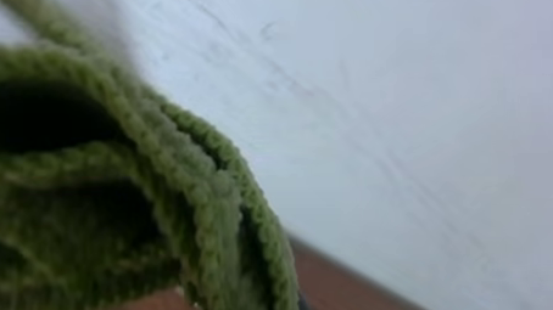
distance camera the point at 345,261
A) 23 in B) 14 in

A

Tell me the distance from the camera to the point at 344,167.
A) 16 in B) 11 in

A

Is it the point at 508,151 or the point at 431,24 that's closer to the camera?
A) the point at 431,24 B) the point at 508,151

A

